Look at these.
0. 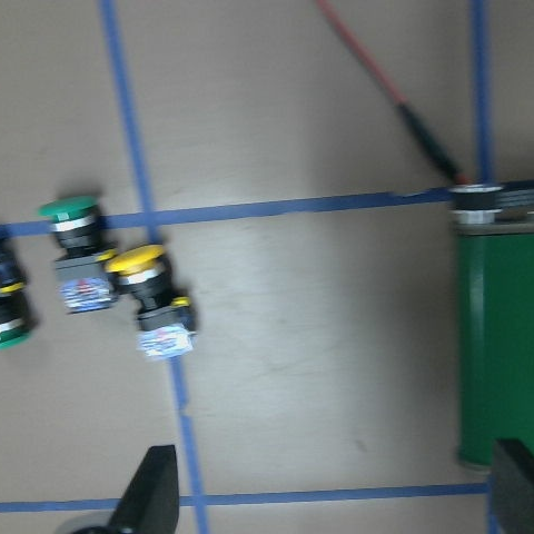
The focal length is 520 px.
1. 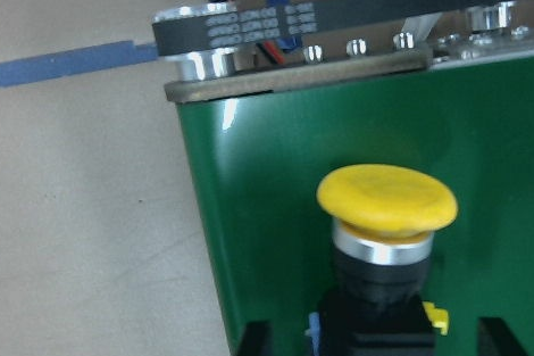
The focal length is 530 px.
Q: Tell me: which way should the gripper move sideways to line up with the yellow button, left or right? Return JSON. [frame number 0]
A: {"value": "left"}
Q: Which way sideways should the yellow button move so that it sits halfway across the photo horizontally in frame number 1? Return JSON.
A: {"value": "left"}
